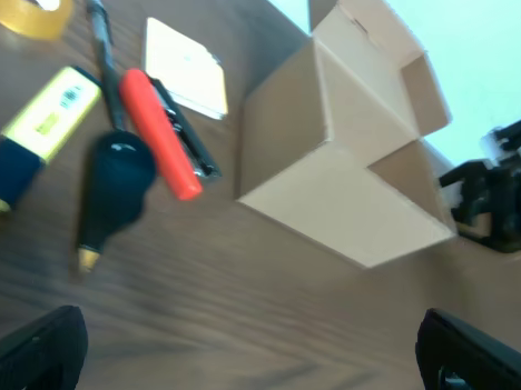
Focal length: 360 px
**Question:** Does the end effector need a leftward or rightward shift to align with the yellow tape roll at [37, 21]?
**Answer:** Relative to the gripper, the yellow tape roll at [37, 21] is on the left.

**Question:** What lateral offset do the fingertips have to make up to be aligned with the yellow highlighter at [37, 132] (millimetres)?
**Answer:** To line the gripper up with the yellow highlighter at [37, 132], it needs to move 116mm left.

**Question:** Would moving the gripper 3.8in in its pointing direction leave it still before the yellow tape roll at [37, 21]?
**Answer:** Yes

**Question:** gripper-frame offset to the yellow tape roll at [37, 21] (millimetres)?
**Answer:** Using the gripper's own axes, the move from the fingertips to the yellow tape roll at [37, 21] is 139mm left, 74mm up and 192mm forward.

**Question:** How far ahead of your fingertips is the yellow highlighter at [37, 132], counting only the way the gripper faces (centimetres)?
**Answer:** The forward distance from the fingertips along the tool axis to the yellow highlighter at [37, 132] is 12.4cm.

